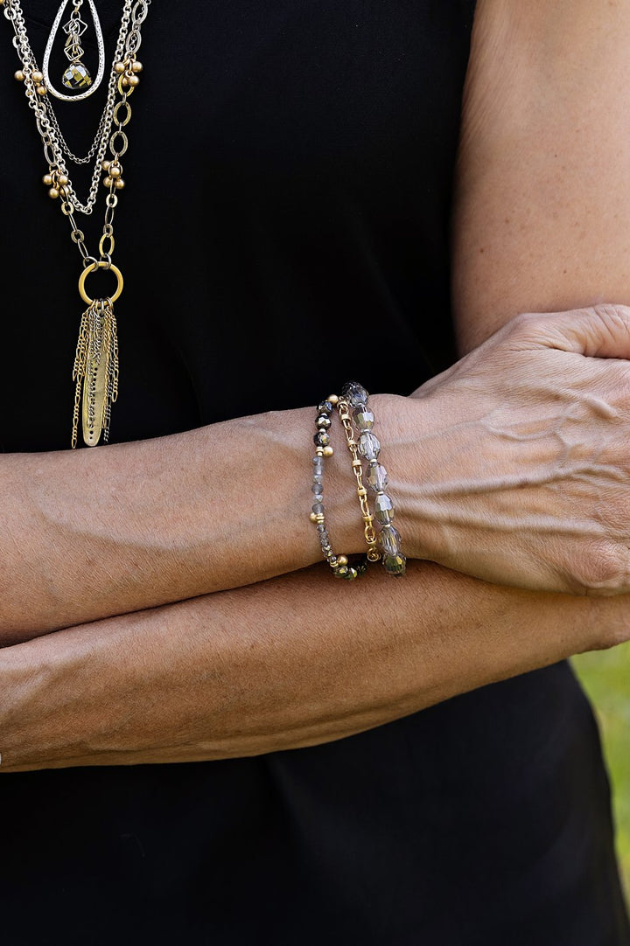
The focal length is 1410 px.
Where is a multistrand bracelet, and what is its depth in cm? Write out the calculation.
Pixel: (374, 477)
Edge pixels: (343, 387), (366, 570)
Span in pixels = √((366 - 343)² + (570 - 387)²) = 184 px
Physical span ≈ 6.0 cm
Depth = focal length × physical span / span in pixels = 1410 × 6.0 / 184 = 46.0 cm
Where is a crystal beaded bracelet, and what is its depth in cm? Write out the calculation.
Pixel: (375, 477)
Edge pixels: (353, 381), (398, 574)
Span in pixels = √((398 - 353)² + (574 - 381)²) = 198 px
Physical span ≈ 6.4 cm
Depth = focal length × physical span / span in pixels = 1410 × 6.4 / 198 = 45.6 cm
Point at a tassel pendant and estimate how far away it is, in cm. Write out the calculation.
Pixel: (94, 366)
Edge pixels: (91, 446), (102, 264)
Span in pixels = √((102 - 91)² + (446 - 264)²) = 182 px
Physical span ≈ 6.3 cm
Depth = focal length × physical span / span in pixels = 1410 × 6.3 / 182 = 48.8 cm
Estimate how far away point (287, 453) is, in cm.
46.3
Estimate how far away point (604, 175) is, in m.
0.452
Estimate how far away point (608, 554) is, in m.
0.459
